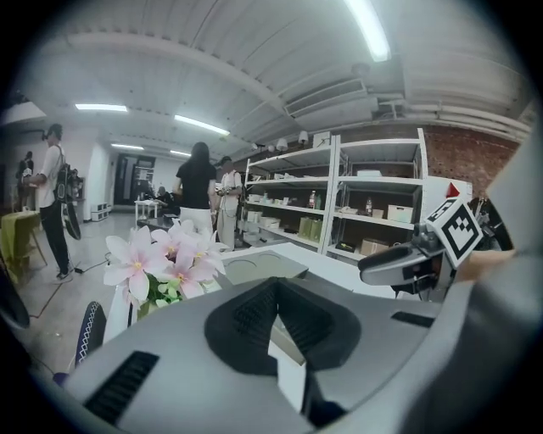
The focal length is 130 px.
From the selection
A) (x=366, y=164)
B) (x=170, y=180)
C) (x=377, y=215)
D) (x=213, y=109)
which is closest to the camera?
(x=377, y=215)

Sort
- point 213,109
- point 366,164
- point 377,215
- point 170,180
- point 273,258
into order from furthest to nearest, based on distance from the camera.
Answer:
point 170,180, point 213,109, point 366,164, point 377,215, point 273,258

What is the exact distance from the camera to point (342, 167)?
6.111 feet

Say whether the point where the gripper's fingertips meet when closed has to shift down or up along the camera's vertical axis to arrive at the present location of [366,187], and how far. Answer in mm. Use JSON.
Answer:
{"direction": "up", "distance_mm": 445}

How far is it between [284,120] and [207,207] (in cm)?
255.9

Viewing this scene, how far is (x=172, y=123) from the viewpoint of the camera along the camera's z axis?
2.366m

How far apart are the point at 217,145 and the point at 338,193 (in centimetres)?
426.5

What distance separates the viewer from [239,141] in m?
3.530

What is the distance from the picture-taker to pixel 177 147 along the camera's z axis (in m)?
3.777

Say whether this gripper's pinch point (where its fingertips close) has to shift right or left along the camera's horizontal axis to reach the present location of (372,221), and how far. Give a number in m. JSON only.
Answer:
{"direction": "right", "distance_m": 1.009}

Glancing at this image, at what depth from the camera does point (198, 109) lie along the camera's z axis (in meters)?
2.052

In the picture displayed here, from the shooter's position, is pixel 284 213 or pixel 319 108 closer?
pixel 319 108

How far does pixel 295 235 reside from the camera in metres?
1.875

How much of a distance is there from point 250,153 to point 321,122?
8.502 feet

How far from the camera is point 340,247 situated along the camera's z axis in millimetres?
1397

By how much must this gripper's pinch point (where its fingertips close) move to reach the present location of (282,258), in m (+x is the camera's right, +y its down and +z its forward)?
(0.027, 0.094, 0.334)

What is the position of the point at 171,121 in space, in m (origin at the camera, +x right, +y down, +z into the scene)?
(-2.563, -2.416, 2.284)

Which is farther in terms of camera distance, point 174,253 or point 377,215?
point 377,215

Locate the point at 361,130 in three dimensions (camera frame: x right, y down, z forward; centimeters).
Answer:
(149.4, -148.2, 168.4)

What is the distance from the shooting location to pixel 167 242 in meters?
0.136

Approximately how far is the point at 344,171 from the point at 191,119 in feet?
9.696

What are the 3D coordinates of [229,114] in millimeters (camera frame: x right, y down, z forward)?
(-961, -2271, 2297)

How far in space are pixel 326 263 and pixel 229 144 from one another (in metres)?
4.656

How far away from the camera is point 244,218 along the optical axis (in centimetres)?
273.3

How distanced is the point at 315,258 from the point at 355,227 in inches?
60.03

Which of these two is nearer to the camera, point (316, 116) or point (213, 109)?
point (316, 116)

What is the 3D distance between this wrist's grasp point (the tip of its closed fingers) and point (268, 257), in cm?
34.0
